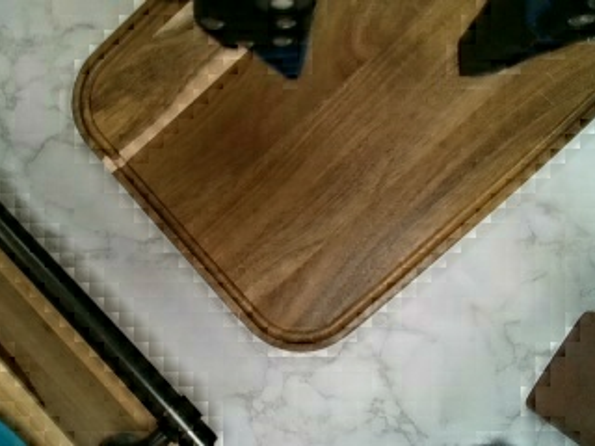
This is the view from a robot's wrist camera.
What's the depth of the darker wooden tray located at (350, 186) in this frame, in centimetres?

45.1 centimetres

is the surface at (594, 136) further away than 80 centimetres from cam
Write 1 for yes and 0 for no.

0

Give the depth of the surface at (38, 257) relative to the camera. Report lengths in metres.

0.383 metres

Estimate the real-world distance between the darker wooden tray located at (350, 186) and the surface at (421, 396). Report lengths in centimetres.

17.2 centimetres

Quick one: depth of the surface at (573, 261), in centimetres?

45.3 centimetres

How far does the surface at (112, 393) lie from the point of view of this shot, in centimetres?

43.8 centimetres

